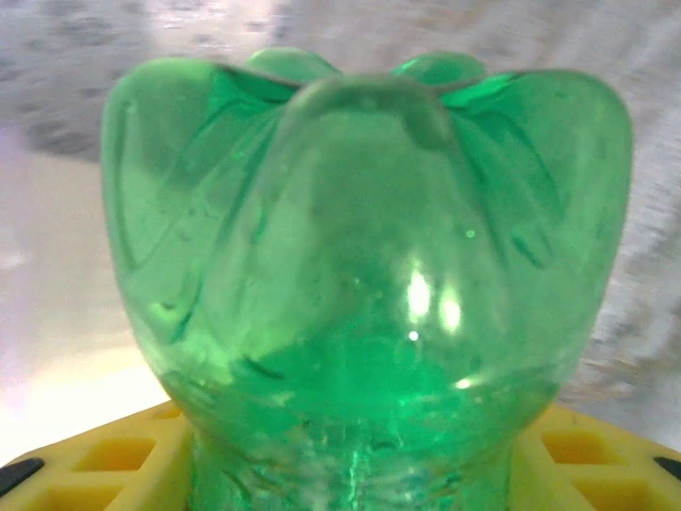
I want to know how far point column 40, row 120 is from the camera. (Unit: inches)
Roughly 14.1 inches.

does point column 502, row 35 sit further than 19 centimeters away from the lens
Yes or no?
Yes.

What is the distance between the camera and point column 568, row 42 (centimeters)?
Roughly 21.8 centimeters.

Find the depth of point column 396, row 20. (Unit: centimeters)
Roughly 30.5 centimeters.

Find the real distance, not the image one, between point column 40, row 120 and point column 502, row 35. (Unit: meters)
Roughly 0.375 meters.

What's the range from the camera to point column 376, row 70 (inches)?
Roughly 12.6 inches.

